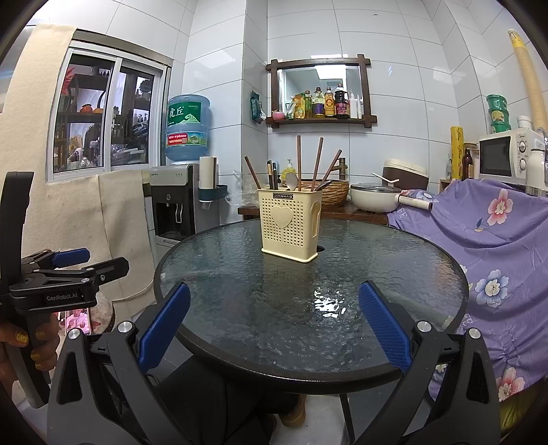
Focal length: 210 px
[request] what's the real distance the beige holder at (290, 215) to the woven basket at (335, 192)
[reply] 67.3 cm
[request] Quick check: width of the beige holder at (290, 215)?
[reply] 13.7 cm
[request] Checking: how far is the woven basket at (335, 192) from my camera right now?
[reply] 104.5 cm
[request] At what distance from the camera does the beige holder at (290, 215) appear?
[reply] 45.1 cm
